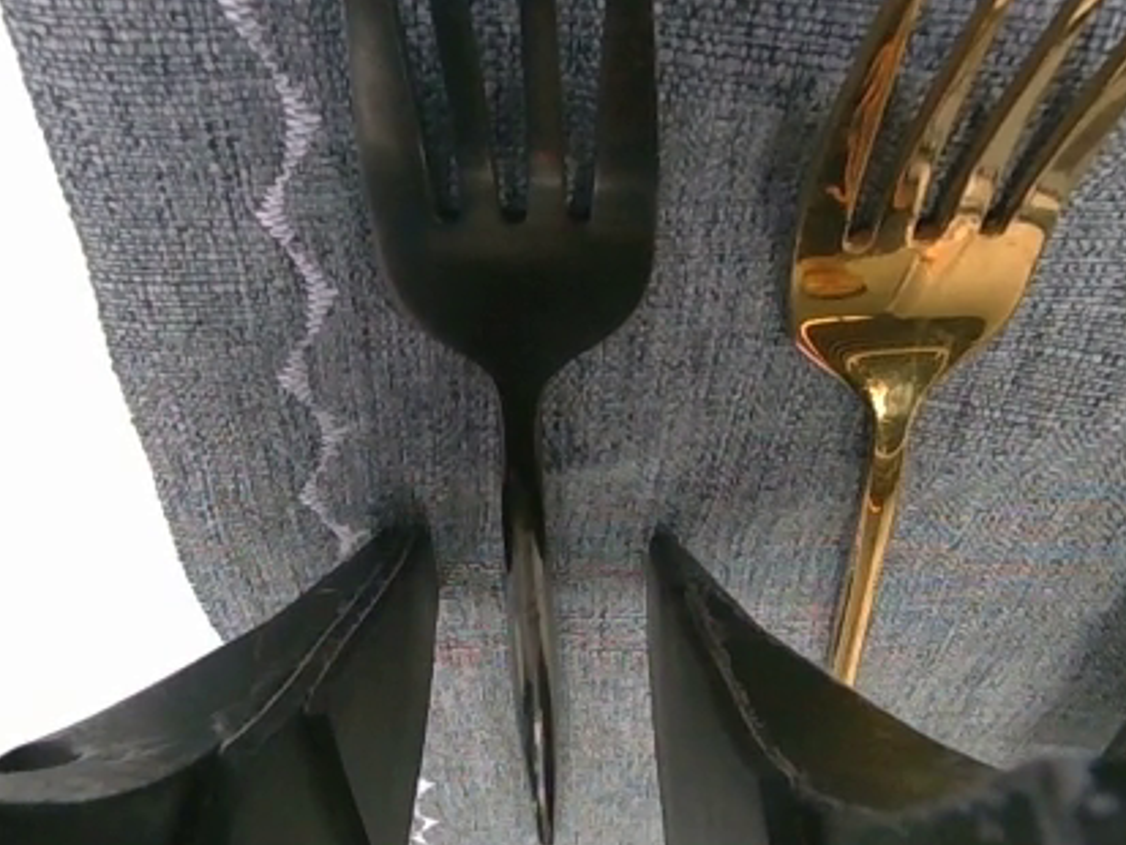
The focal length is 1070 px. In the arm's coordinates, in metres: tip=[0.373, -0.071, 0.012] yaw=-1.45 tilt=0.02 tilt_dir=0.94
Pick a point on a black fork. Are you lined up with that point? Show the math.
Black fork: at (530, 284)
Going straight down, the gripper lands at: (535, 554)
Offset right in the image ≈ 0.002 m
Offset up in the image ≈ 0.055 m
Image right, in the arm's axes = (cos(yaw), sin(yaw)) = (cos(-1.45), sin(-1.45)) = (0.121, -0.993)
Image up, in the arm's axes = (-sin(yaw), cos(yaw)) = (0.993, 0.121)
Move = offset right × image right + offset up × image up = 0.002 × (0.121, -0.993) + 0.055 × (0.993, 0.121) = (0.055, 0.005) m
New position = tip + move = (0.373, -0.071) + (0.055, 0.005) = (0.428, -0.066) m
Length of the move = √(0.055² + 0.005²) = 0.055 m
Lined up (within 0.02 m)? 0.055 ≥ 0.02, so no
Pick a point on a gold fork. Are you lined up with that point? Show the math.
Gold fork: at (903, 290)
Going straight down, the gripper lands at: (535, 554)
Offset right in the image ≈ 0.039 m
Offset up in the image ≈ 0.055 m
Image right, in the arm's axes = (cos(yaw), sin(yaw)) = (cos(-1.45), sin(-1.45)) = (0.121, -0.993)
Image up, in the arm's axes = (-sin(yaw), cos(yaw)) = (0.993, 0.121)
Move = offset right × image right + offset up × image up = 0.039 × (0.121, -0.993) + 0.055 × (0.993, 0.121) = (0.059, -0.032) m
New position = tip + move = (0.373, -0.071) + (0.059, -0.032) = (0.432, -0.103) m
Length of the move = √(0.059² + (-0.032)²) = 0.067 m
Lined up (within 0.02 m)? 0.067 ≥ 0.02, so no
